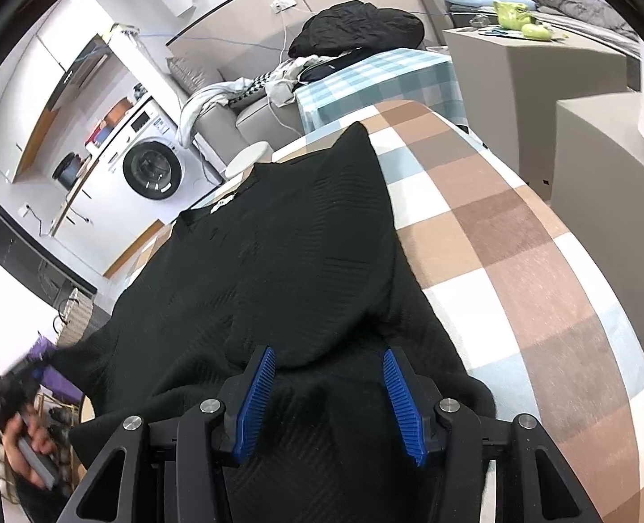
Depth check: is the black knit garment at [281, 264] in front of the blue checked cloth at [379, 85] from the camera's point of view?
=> Yes.
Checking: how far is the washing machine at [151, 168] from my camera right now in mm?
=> I'd say 1799mm.
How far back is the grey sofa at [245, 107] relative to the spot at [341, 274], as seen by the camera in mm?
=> Around 1368mm, I think.
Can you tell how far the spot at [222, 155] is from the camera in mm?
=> Estimated at 1666mm.
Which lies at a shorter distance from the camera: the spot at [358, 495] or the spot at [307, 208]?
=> Should be the spot at [358, 495].
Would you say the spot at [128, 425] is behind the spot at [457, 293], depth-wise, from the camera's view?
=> No.
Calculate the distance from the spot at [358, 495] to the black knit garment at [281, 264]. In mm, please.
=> roughly 219mm
